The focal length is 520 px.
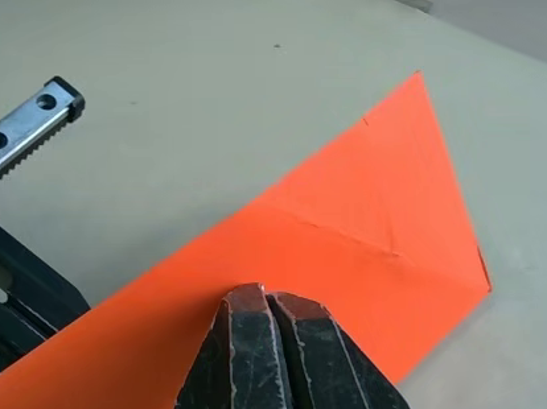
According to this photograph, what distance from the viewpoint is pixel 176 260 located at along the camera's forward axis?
4.17 inches

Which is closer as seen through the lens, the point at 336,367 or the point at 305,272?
the point at 336,367

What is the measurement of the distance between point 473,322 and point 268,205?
0.08 metres

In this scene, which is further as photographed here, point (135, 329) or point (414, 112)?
point (414, 112)

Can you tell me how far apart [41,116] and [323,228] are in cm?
8.9

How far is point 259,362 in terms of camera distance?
0.07 metres

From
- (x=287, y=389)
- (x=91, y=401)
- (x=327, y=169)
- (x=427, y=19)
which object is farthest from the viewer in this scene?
(x=427, y=19)

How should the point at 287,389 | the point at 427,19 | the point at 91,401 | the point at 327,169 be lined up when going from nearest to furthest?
the point at 287,389, the point at 91,401, the point at 327,169, the point at 427,19

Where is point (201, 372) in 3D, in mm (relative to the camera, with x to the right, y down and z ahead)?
(-10, 24, 70)

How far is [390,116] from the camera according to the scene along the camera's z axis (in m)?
0.13

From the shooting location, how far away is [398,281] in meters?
0.14

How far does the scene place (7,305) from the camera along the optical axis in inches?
5.37

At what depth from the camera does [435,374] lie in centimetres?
14.5

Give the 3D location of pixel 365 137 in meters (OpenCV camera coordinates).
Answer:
(0.022, -0.016, 0.129)

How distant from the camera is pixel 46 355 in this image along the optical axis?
0.304 ft

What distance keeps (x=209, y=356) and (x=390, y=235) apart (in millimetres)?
73

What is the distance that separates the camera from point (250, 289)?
0.302 ft

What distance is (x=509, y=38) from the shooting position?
302mm

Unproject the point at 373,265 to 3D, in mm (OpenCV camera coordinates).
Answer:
(25, 15, 130)

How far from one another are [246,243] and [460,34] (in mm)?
249

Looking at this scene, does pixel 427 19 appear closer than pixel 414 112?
No

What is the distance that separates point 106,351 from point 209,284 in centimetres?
2.5
